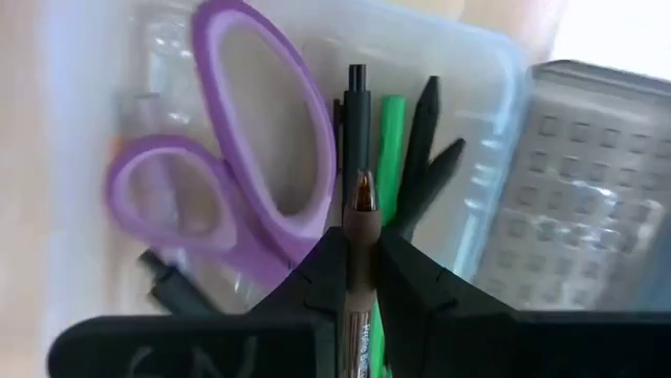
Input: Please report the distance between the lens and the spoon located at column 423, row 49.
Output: Not in frame
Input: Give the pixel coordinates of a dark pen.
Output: column 356, row 137
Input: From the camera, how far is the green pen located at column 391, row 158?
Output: 5.3 inches
